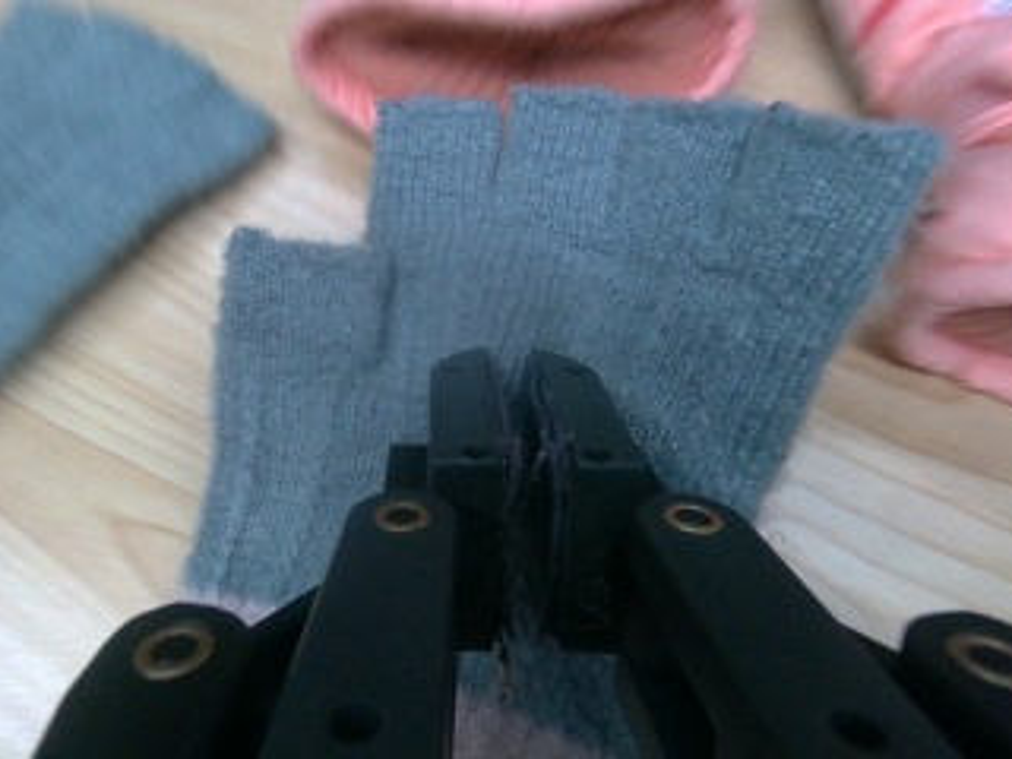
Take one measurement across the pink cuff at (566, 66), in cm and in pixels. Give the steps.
Physical size ≈ 10.1 cm
Edges: (295, 66), (738, 66)
Size in pixels = 738 - 295 = 443 px
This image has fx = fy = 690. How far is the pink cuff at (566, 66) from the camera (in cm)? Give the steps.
Depth = focal length · physical size / size in pixels = 690 · 10.1 / 443 = 15.7 cm
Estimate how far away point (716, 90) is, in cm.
14.8
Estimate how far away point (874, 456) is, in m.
0.151
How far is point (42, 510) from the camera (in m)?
0.146
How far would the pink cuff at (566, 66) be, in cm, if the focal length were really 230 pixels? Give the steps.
Depth = focal length · physical size / size in pixels = 230 · 10.1 / 443 = 5.2 cm
